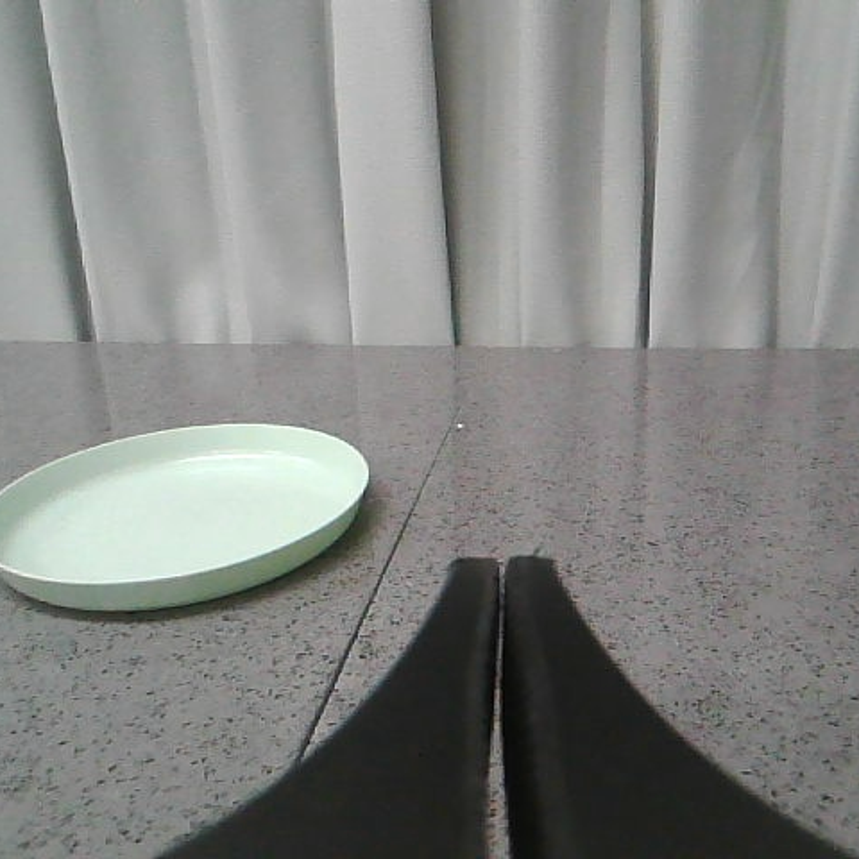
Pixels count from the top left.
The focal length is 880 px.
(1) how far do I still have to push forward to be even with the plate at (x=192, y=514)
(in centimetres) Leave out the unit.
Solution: 30.8
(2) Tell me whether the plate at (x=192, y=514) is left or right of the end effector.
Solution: left
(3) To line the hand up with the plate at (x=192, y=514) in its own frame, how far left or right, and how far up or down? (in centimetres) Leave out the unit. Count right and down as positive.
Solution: -16.2, 15.3
